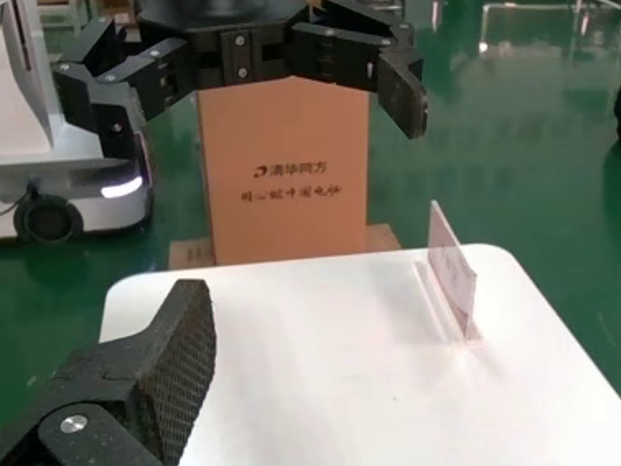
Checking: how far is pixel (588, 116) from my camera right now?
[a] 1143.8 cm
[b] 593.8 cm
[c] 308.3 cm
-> c
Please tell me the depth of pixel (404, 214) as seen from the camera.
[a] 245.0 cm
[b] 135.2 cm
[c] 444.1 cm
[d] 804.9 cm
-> a
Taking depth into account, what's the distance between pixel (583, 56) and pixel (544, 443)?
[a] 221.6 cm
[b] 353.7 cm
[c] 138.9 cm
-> b
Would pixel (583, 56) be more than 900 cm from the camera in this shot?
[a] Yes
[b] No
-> b
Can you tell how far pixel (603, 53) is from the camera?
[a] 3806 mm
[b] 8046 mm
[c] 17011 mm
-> a
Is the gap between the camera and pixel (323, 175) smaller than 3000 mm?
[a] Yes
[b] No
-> a
